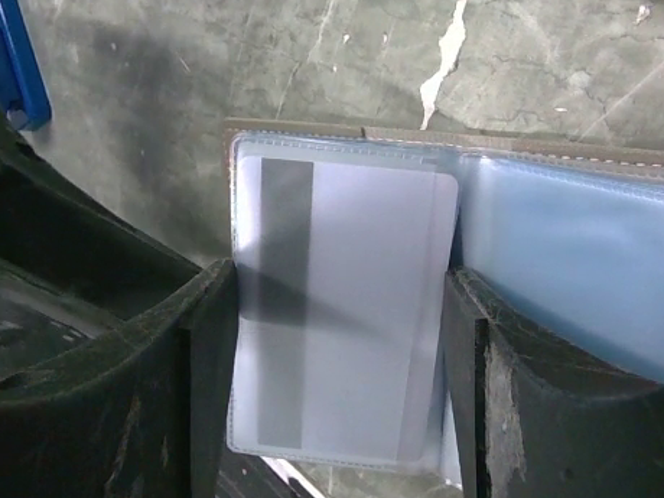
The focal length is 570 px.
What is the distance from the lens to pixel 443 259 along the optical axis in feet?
0.459

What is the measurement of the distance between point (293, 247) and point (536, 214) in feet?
0.198

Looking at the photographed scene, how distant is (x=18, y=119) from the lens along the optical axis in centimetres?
29.4

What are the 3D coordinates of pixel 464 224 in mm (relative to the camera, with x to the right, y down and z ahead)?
(32, -6, 136)

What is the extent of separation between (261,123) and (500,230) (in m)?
0.092

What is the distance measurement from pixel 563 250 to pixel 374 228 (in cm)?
4.5

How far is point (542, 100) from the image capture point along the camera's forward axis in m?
0.123

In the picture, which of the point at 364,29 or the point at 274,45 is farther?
the point at 274,45

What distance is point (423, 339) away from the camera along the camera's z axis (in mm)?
148

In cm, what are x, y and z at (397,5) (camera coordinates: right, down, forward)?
(1.7, -6.3, 14.0)

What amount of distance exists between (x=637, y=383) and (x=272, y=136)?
0.103 m

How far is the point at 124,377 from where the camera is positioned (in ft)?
0.260

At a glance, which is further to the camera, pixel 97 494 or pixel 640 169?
pixel 640 169

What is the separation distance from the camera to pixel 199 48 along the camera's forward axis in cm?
19.7

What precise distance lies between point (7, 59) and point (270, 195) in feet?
0.705

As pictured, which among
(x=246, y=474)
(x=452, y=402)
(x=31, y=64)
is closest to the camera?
(x=452, y=402)

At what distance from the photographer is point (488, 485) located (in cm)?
10.0

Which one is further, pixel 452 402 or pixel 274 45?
pixel 274 45

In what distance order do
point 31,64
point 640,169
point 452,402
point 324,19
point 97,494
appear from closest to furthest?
point 97,494 → point 640,169 → point 452,402 → point 324,19 → point 31,64

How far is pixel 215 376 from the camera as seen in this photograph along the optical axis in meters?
0.122

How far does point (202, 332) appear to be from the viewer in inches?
4.34

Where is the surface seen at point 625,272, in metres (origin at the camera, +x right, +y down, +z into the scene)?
(0.060, 0.005, 0.113)

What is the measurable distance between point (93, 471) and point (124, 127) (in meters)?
0.202
